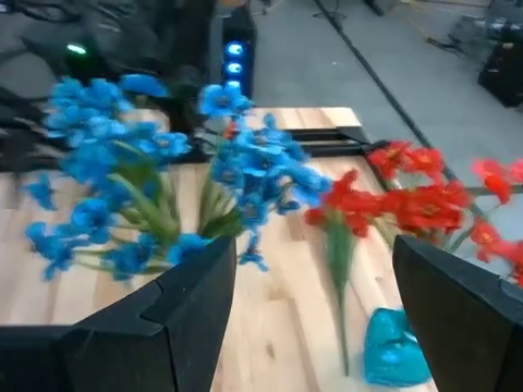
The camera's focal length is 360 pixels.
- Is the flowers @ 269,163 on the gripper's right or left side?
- left
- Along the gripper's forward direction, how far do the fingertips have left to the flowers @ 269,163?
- about 15.1 centimeters
